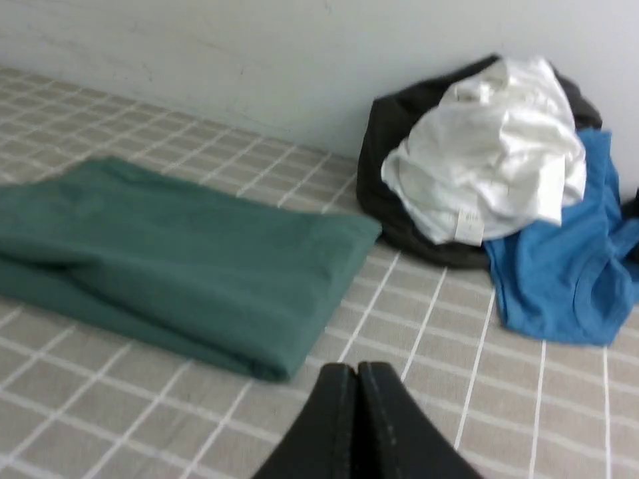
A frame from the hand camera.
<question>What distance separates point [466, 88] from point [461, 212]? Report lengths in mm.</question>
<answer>124</answer>
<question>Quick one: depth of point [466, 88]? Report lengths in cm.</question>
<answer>57.6</answer>
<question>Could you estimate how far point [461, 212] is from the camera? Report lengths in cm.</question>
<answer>54.7</answer>
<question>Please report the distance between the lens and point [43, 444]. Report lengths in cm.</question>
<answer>36.5</answer>
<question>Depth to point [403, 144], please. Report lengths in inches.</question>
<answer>24.1</answer>
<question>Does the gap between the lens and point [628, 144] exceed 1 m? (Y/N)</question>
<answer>N</answer>
